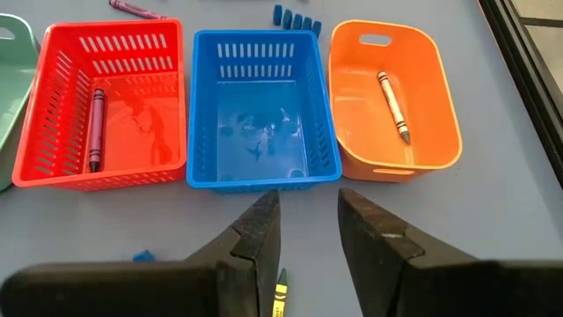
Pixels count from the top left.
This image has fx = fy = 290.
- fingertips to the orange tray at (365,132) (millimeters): 203
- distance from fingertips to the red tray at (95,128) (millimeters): 240
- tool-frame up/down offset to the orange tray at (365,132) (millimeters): 22 down
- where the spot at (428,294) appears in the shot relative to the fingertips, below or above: below
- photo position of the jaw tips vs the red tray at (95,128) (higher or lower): lower
